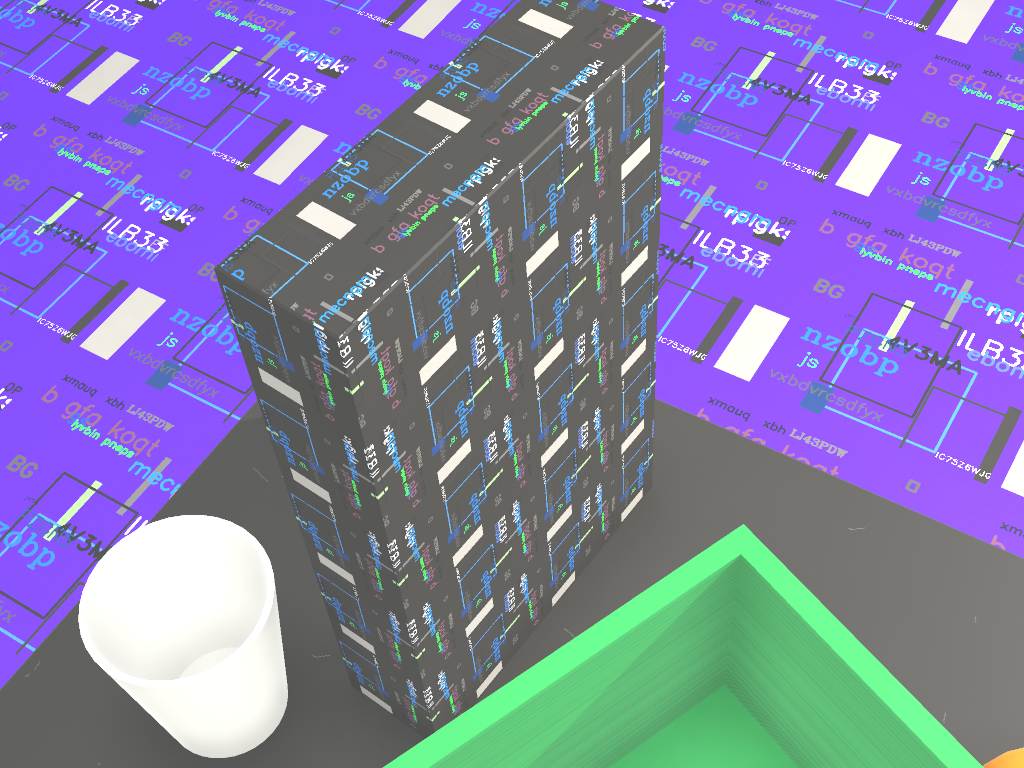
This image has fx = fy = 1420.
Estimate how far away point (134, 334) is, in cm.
201.4
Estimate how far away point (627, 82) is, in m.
0.503
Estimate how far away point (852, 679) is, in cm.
54.3
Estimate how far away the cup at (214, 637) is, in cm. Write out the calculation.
True size ≈ 11.1 cm
Endpoints: (117, 544), (285, 706)
Apparent size = √((285 - 117)² + (706 - 544)²) = 233 px
Depth = focal length · true size / apparent size = 1420 · 11.1 / 233 = 67.6 cm
